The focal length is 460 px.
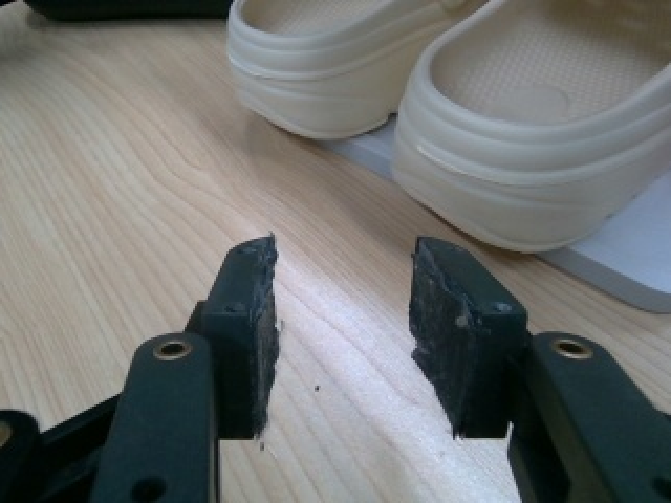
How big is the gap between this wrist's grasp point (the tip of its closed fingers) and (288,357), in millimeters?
70

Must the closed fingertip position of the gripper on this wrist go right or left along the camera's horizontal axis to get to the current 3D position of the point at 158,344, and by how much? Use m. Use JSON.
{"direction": "left", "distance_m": 0.030}

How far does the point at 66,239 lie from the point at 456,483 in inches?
7.78

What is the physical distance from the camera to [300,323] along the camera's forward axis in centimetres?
17.9

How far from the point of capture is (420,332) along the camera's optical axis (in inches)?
4.02

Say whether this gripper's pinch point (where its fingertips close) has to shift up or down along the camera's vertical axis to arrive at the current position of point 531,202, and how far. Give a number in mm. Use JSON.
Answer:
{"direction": "up", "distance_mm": 22}

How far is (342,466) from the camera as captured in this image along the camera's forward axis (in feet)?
0.483

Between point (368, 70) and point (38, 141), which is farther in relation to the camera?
point (38, 141)

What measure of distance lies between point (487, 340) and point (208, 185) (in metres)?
0.183

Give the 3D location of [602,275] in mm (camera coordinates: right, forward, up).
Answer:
(99, 175, -9)

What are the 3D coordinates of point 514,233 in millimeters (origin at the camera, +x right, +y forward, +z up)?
(63, 164, 6)

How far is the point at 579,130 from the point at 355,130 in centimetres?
10.1

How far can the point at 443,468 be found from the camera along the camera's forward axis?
145 mm

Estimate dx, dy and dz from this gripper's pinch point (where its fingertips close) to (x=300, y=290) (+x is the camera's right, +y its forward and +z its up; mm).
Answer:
(-16, 75, -10)

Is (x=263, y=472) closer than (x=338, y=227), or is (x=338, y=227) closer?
(x=263, y=472)

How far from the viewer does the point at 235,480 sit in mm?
146

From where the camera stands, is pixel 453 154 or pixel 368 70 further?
pixel 368 70

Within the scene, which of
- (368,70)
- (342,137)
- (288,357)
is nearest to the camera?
(288,357)

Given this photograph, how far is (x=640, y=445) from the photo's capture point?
0.054 metres

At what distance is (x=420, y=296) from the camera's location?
10.0 cm

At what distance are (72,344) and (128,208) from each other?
0.074 metres

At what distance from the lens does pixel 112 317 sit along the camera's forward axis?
18.6 centimetres

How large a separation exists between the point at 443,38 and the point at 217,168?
0.410 feet

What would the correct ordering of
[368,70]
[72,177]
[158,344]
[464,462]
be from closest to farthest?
1. [158,344]
2. [464,462]
3. [368,70]
4. [72,177]

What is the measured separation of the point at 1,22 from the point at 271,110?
0.319 metres

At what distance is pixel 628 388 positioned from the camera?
0.209ft

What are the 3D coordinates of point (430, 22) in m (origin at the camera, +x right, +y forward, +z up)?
(0.040, 0.194, 0.097)
